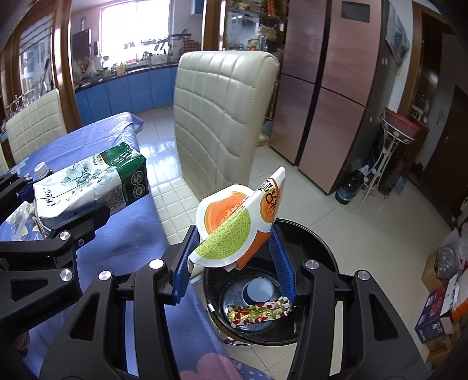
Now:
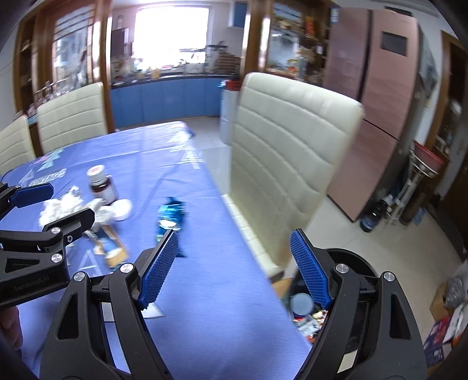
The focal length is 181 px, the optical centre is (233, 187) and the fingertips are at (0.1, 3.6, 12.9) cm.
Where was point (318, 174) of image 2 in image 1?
[234, 137]
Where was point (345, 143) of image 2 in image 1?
[256, 98]
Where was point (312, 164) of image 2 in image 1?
[228, 128]
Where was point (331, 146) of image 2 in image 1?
[241, 105]
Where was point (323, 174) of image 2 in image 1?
[237, 137]
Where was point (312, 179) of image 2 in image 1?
[230, 144]
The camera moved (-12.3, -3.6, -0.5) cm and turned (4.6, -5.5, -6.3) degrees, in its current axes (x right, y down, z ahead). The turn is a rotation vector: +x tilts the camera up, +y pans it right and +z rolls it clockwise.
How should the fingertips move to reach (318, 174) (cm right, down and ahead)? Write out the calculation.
Match in image 1: (234, 137)
Lens distortion: too large to triangulate
Estimated depth: about 32.3 cm
Right of the camera: about 16.6 cm
Down from the camera: about -2.5 cm
From the fingertips = (right, down, depth) - fingertips = (16.6, -2.5, 32.3) - (0.1, 3.6, 12.9) = (16.5, -6.1, 19.4) cm
Between the fingers? no
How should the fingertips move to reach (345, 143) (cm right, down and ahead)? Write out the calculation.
Match in image 1: (256, 98)
Lens distortion: too large to triangulate
Estimated depth: about 27.1 cm
Right of the camera: about 19.9 cm
Down from the camera: about -7.9 cm
From the fingertips = (right, down, depth) - fingertips = (19.9, -7.9, 27.1) - (0.1, 3.6, 12.9) = (19.8, -11.5, 14.2) cm
Between the fingers? no
